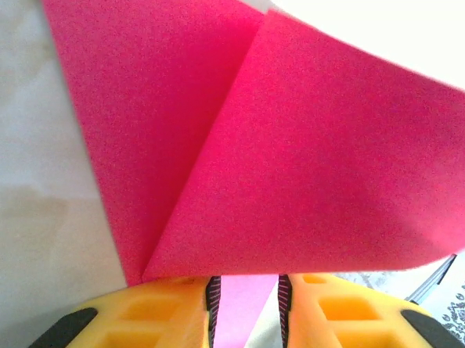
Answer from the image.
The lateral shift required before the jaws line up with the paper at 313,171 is 13 mm to the right.
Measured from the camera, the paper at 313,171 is 61 mm away.
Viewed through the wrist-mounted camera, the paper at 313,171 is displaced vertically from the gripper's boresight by 44 mm up.
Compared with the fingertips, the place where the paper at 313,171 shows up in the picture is higher.
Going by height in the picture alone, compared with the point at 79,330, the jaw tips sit higher.
